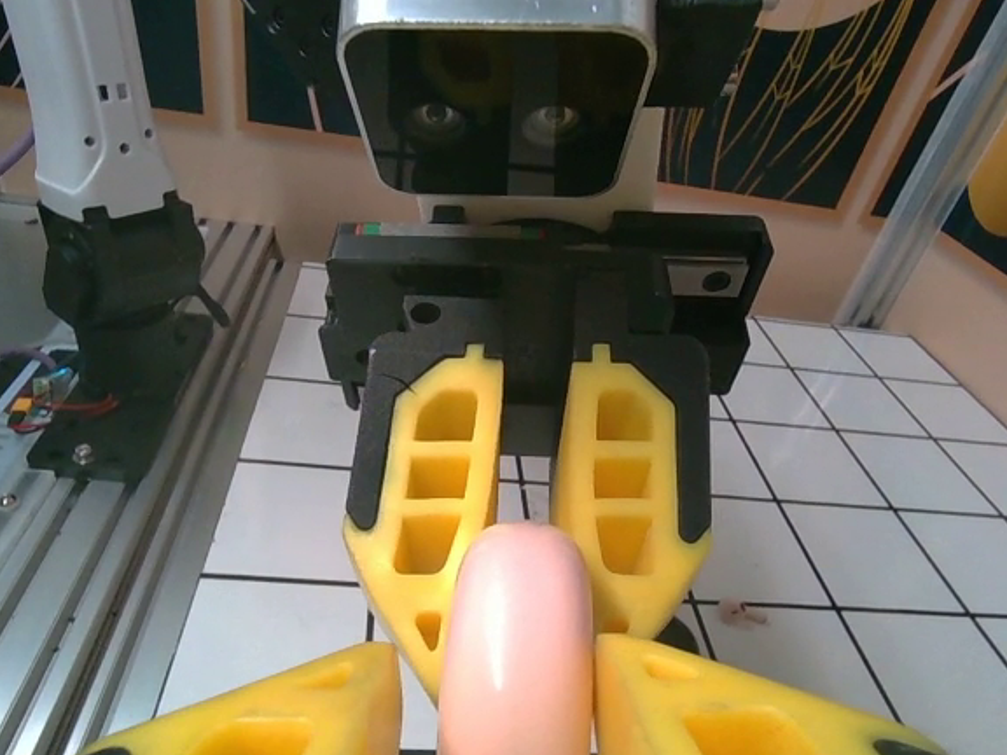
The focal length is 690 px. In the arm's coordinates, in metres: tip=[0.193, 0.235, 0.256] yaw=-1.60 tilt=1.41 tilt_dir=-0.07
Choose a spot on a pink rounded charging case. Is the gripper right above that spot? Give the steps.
Pink rounded charging case: pixel (516, 675)
Spot straight below the gripper: (493, 676)
Gap right in the picture: about 0.000 m
Gap up in the picture: about -0.007 m
Picture right, in the arm's axes = (cos(yaw), sin(yaw)) = (cos(-1.60), sin(-1.60)) = (-0.029, -1.000)
Picture up, in the arm's axes = (-sin(yaw), cos(yaw)) = (1.000, -0.029)
Move = gap right * picture right + gap up * picture up = 0.000 * (-0.029, -1.000) + (-0.007) * (1.000, -0.029) = (-0.007, 0.000) m
New position = tip + move = (0.193, 0.235) + (-0.007, 0.000) = (0.186, 0.235) m
Length of the move = sqrt((-0.007)^2 + 0.000^2) = 0.007 m
Lined up (within 0.02 m)? 0.007 < 0.02, so yes
